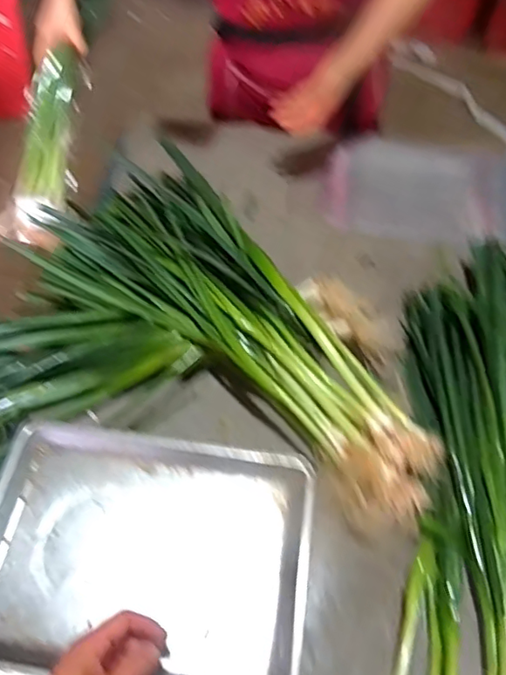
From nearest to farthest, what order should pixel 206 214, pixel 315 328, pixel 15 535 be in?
pixel 15 535
pixel 315 328
pixel 206 214

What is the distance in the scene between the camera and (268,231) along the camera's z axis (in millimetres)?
989

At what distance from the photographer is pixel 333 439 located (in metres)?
0.708

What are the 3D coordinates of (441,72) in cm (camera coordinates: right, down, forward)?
(86.0, -120.8, 252.5)

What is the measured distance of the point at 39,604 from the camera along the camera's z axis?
556mm

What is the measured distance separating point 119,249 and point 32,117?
414 mm

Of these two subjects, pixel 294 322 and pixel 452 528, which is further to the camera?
pixel 294 322

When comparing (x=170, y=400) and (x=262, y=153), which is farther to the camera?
(x=262, y=153)

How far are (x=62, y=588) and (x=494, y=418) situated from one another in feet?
1.800

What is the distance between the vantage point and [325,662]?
65.0 cm

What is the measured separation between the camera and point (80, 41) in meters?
1.052

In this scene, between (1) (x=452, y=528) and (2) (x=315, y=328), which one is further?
(2) (x=315, y=328)

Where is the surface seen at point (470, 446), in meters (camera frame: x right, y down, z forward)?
(0.278, 0.138, 0.725)

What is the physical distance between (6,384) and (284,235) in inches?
20.54

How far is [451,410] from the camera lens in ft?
2.473

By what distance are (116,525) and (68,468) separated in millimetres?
86

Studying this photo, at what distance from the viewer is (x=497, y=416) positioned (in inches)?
28.59

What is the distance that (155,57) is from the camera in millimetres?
2617

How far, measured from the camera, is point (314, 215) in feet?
3.326

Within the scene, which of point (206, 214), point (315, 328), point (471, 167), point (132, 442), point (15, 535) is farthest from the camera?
point (471, 167)

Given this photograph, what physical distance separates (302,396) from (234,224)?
29.3 centimetres

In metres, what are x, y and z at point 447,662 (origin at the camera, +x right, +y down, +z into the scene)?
(0.211, 0.352, 0.622)

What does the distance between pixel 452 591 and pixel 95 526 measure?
411mm
